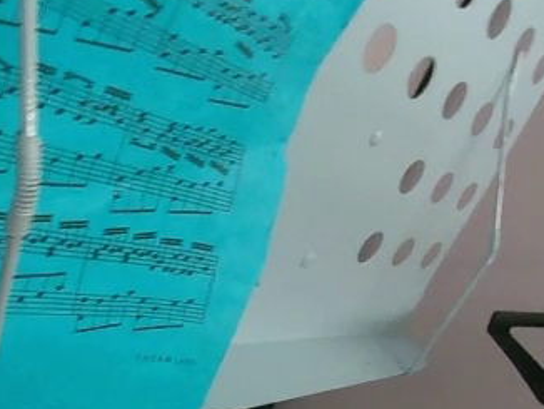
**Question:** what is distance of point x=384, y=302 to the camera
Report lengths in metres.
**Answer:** 0.404 m

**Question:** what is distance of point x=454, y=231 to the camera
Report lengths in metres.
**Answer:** 0.431 m

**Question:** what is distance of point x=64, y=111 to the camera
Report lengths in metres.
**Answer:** 0.180 m

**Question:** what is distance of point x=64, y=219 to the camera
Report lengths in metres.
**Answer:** 0.190 m

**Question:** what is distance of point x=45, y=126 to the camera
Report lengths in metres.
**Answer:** 0.178 m

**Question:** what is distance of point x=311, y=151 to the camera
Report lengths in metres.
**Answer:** 0.273 m

